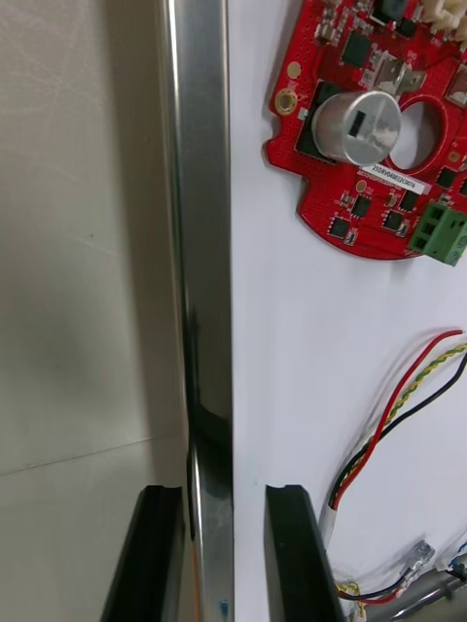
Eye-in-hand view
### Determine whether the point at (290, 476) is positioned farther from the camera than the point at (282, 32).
Yes

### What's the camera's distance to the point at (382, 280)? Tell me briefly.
Depth: 13.6 cm.

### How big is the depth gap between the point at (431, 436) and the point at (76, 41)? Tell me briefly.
Roughly 10.1 cm farther from the camera.

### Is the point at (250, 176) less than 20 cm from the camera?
Yes

